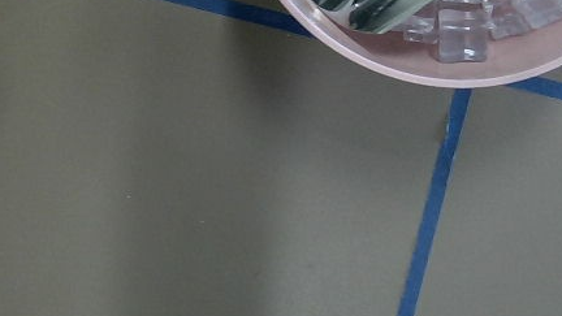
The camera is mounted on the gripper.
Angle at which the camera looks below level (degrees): 81
